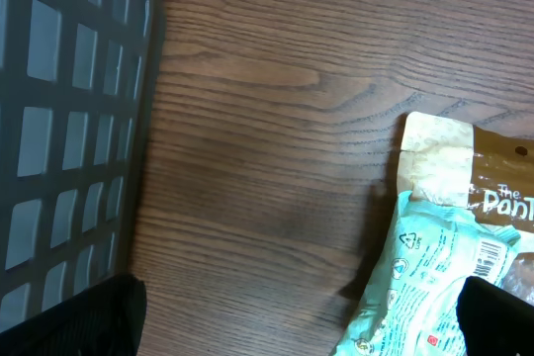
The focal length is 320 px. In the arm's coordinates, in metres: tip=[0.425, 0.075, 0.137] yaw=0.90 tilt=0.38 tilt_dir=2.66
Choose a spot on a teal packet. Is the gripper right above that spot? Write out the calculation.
Teal packet: pixel (442, 248)
Going straight down, the gripper lands at: (307, 208)
Error right in the picture: about 0.077 m
Error up in the picture: about -0.012 m
Picture right, in the arm's axes = (cos(yaw), sin(yaw)) = (cos(0.90), sin(0.90)) = (0.622, 0.783)
Picture up, in the arm's axes = (-sin(yaw), cos(yaw)) = (-0.783, 0.622)
Move = error right * picture right + error up * picture up = 0.077 * (0.622, 0.783) + (-0.012) * (-0.783, 0.622) = (0.057, 0.053) m
New position = tip + move = (0.425, 0.075) + (0.057, 0.053) = (0.482, 0.128) m
Distance to move = sqrt(0.057^2 + 0.053^2) = 0.078 m
Lined up (within 0.02 m)? 0.078 >= 0.02, so no
